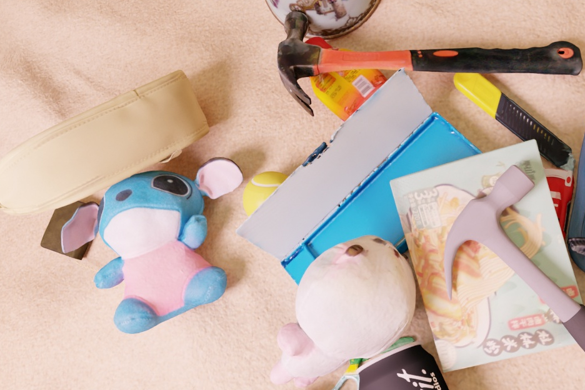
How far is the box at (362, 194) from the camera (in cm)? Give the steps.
Opposite edges: (443, 117), (287, 273)
Actual size parallel to the image plane ≈ 23.0 cm
Size in pixels = √((443 − 287)² + (273 − 117)²) = 221 px
Focal length ≈ 570 px
Distance from the camera = focal length × actual size ÷ size in pixels = 570 × 23.0 ÷ 221 = 59.3 cm
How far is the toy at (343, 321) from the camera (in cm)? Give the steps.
Opposite edges: (390, 242), (273, 382)
Actual size parallel to the image plane ≈ 17.5 cm
Size in pixels = √((390 − 273)² + (382 − 242)²) = 182 px
Distance from the camera = focal length × actual size ÷ size in pixels = 570 × 17.5 ÷ 182 = 54.8 cm
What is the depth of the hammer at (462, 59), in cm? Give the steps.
Opposite edges: (281, 42), (578, 75)
Actual size parallel to the image plane ≈ 33.0 cm
Size in pixels = √((578 − 281)² + (75 − 42)²) = 299 px
Distance from the camera = focal length × actual size ÷ size in pixels = 570 × 33.0 ÷ 299 = 62.9 cm
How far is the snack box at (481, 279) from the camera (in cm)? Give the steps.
Opposite edges: (462, 158), (518, 356)
Actual size parallel to the image plane ≈ 19.8 cm
Size in pixels = √((518 − 462)² + (356 − 158)²) = 206 px
Distance from the camera = focal length × actual size ÷ size in pixels = 570 × 19.8 ÷ 206 = 54.8 cm
